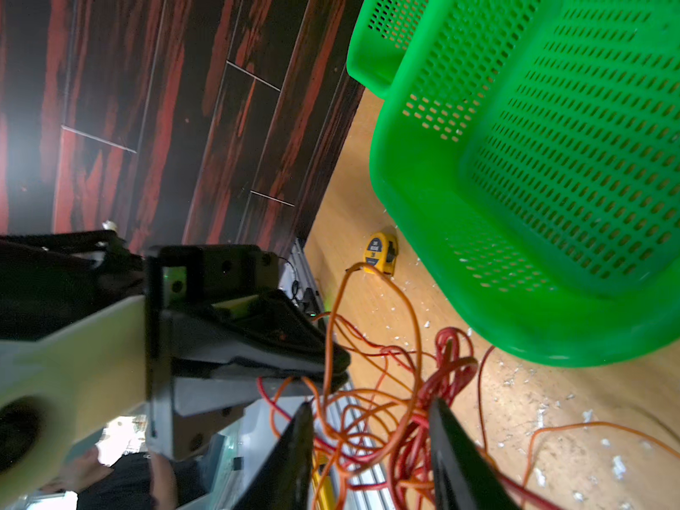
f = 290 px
1. Work out how far the surface at (x=152, y=49) is from the camera's viewpoint.
A: 57 centimeters
B: 34 centimeters
A
2. depth from camera for the surface at (x=439, y=205)
A: 25 centimeters
B: 12 centimeters
C: 17 centimeters
A
3. Depth ordering question: the surface at (x=643, y=96) in front of the surface at (x=126, y=51) relative to the camera?
A: Yes
B: No
A
4. Find the real distance, not the image one, between the surface at (x=103, y=190) and the surface at (x=643, y=96).
A: 159 centimeters
B: 85 centimeters
B
5. need distance the surface at (x=206, y=270) to the surface at (x=126, y=51)
A: 63 centimeters
B: 135 centimeters
C: 30 centimeters
D: 289 centimeters
A
6. Would the surface at (x=206, y=270) be more than 35 centimeters from the camera in this shot?
A: No
B: Yes
A
7. Depth to the surface at (x=103, y=190), please.
A: 42 centimeters
B: 27 centimeters
C: 65 centimeters
C
8. What's the depth of the surface at (x=613, y=280) in this frame?
A: 4 centimeters
B: 8 centimeters
C: 17 centimeters
D: 35 centimeters
C
